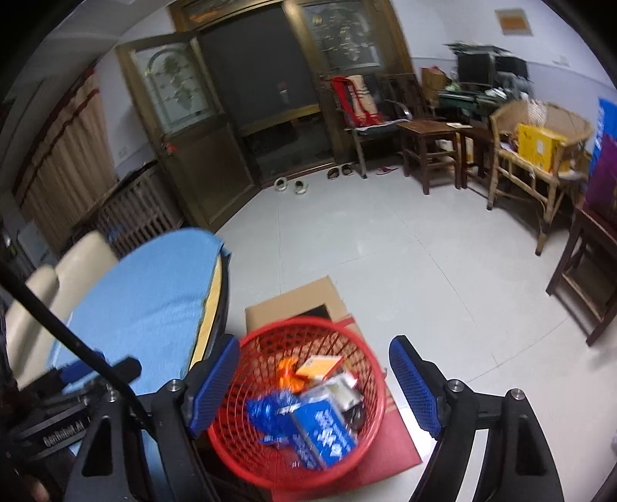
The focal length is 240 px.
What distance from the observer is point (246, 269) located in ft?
4.927

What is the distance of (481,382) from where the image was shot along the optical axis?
0.622 metres

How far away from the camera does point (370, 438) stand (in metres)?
0.210

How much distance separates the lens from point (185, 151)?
157.4cm

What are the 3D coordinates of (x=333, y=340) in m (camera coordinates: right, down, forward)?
(0.032, 0.101, 0.340)

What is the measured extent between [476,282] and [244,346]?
1052 mm

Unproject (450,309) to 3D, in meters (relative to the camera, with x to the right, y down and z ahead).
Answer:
(0.592, 0.157, 0.886)

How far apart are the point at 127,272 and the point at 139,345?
420 mm

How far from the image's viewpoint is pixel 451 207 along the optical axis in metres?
1.356

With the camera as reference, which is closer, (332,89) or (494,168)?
(494,168)

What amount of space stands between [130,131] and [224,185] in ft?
4.737

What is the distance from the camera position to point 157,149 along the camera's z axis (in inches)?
53.68

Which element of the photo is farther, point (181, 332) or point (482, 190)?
point (482, 190)

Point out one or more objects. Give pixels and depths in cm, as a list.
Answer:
- floor (385, 247): 127.7 cm

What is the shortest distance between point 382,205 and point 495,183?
32.92 inches

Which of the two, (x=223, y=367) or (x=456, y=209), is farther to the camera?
(x=456, y=209)

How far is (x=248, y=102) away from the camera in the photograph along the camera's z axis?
1938 millimetres

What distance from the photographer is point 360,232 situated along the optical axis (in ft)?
4.717
